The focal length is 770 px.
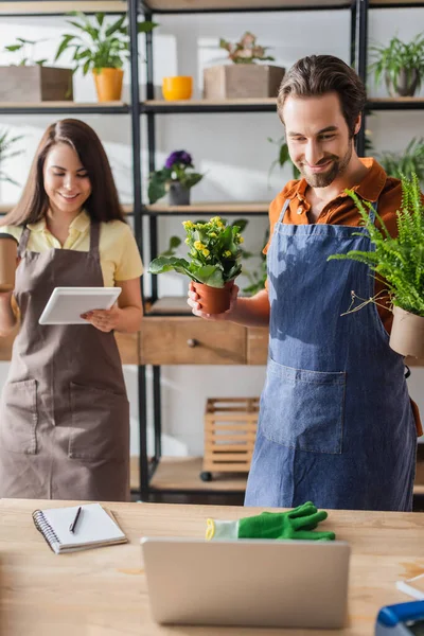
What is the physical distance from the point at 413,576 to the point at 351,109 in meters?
1.07

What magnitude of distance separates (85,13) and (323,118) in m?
2.26

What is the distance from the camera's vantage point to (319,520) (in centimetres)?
141

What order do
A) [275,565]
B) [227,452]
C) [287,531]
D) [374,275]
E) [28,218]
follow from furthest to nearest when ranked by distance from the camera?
[227,452] > [28,218] > [374,275] > [287,531] > [275,565]

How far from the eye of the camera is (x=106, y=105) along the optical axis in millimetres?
3311

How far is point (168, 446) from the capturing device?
3.94 metres

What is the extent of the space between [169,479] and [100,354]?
4.33 feet

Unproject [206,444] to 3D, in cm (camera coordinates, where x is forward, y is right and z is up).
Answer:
(353, -3, -58)

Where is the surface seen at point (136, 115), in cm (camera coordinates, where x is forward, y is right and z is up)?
(330, -33, 87)

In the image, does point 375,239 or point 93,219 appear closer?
point 375,239

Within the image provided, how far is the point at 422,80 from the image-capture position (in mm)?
3371

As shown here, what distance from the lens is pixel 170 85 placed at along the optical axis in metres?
3.34

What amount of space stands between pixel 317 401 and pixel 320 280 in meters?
0.29

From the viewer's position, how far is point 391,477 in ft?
6.03

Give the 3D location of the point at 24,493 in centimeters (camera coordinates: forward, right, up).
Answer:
(239, -58, -55)

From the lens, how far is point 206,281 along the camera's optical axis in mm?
1805

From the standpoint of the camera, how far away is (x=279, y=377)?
1.91 m

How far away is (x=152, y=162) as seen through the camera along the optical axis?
3650mm

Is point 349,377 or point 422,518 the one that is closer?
point 422,518

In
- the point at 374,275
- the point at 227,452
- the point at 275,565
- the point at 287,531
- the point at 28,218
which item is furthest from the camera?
the point at 227,452

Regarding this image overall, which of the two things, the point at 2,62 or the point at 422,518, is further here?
the point at 2,62

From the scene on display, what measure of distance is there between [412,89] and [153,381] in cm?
180

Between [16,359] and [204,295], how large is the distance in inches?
34.9
